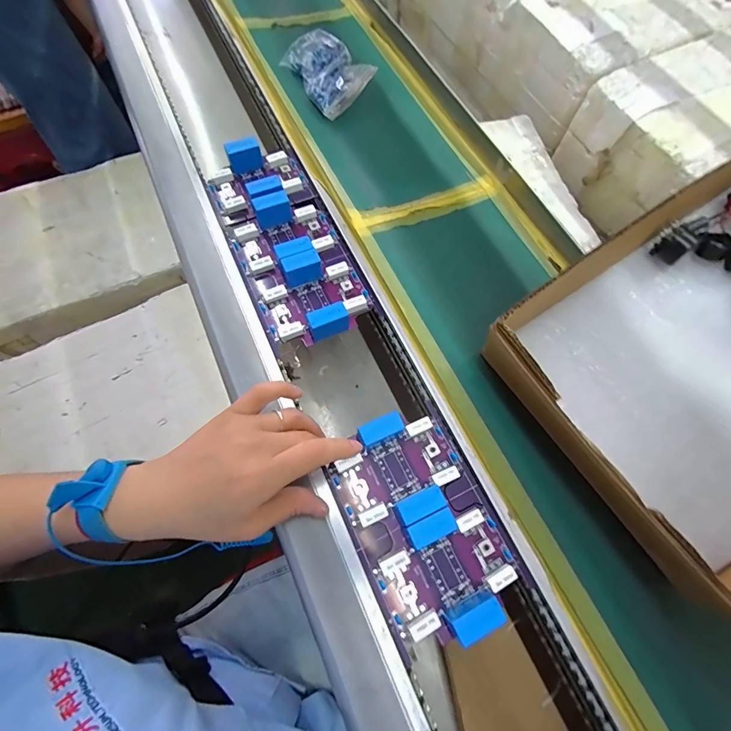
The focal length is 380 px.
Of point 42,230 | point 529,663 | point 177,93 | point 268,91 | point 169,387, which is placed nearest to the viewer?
point 529,663

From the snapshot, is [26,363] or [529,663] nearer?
[529,663]

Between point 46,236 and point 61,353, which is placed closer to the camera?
point 61,353

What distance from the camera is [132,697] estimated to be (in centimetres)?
22.6

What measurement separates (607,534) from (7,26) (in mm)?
1183

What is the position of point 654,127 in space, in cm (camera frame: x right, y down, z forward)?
(30.6, -25.1, 40.3)

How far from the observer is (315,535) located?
11.10 inches

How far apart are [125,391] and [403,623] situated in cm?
51.1

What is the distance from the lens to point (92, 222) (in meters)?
0.67

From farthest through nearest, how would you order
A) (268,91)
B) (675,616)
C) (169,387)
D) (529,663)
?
1. (169,387)
2. (268,91)
3. (529,663)
4. (675,616)

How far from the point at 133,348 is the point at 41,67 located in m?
0.65

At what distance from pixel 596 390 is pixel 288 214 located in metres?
0.34

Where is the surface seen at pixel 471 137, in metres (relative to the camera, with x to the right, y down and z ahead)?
(0.126, -0.273, 0.456)

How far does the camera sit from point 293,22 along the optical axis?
55.0 cm

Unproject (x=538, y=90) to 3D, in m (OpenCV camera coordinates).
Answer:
(0.234, -0.373, 0.516)

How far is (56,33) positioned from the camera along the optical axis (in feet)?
2.33

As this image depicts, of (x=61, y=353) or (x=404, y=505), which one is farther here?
(x=61, y=353)

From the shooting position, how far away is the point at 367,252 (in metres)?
0.39

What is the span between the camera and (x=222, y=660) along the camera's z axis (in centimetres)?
36.6

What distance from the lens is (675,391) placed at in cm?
30.8

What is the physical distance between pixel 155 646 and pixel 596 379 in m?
0.47

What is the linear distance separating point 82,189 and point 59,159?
1.488 ft

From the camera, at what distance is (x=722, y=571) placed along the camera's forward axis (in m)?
0.27
